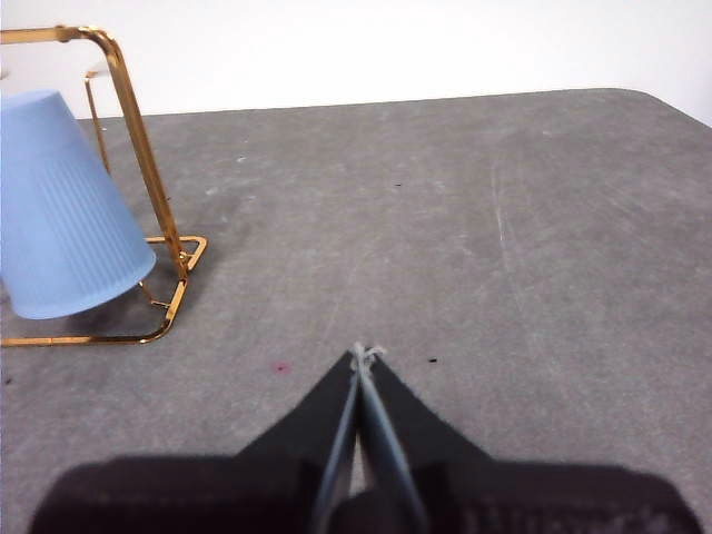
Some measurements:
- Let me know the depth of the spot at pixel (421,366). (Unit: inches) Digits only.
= 11.4
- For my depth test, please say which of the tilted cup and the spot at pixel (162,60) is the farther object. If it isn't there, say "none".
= spot at pixel (162,60)
